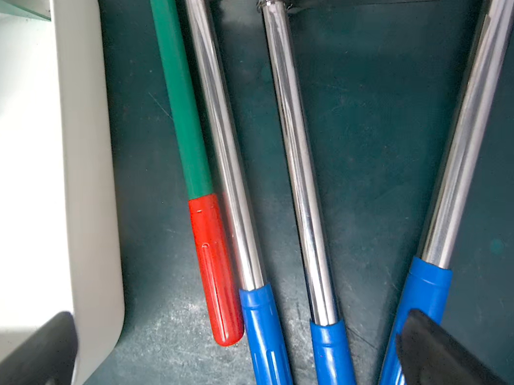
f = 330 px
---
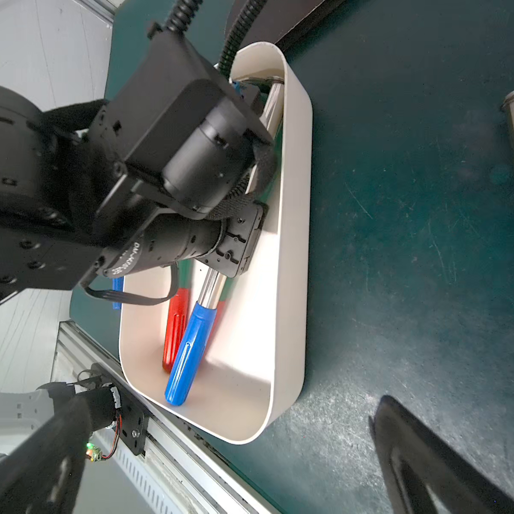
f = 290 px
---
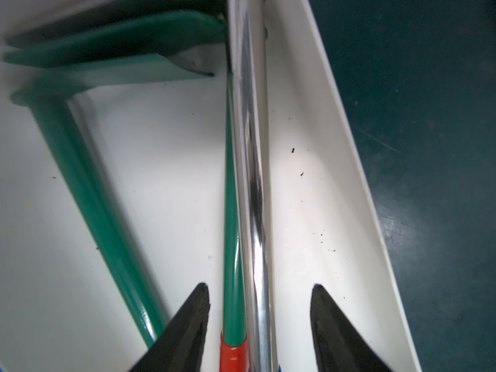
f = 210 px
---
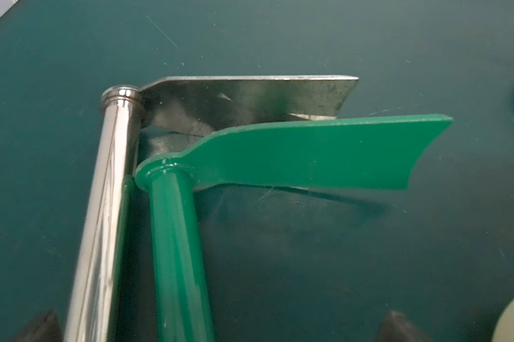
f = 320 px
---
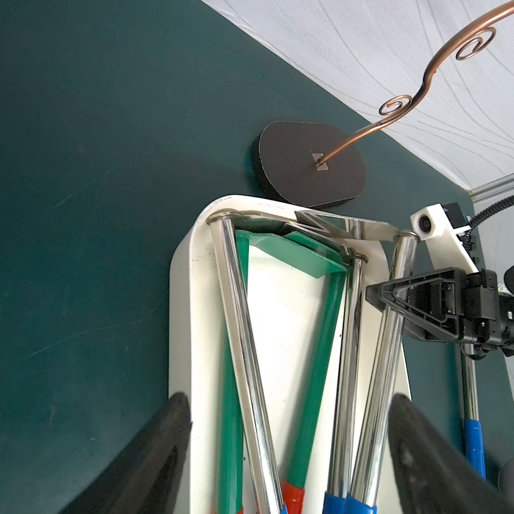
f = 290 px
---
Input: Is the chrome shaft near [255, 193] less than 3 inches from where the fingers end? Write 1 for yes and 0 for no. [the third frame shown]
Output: 1
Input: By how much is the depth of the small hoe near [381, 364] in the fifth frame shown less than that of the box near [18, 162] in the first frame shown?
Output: 3 inches
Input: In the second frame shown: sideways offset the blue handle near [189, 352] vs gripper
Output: Left by 2 inches
